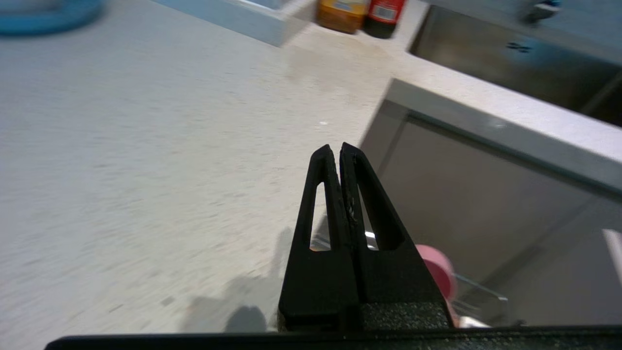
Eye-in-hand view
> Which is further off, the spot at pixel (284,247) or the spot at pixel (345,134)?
spot at pixel (345,134)
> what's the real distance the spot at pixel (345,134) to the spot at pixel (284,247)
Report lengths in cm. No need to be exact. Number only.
15
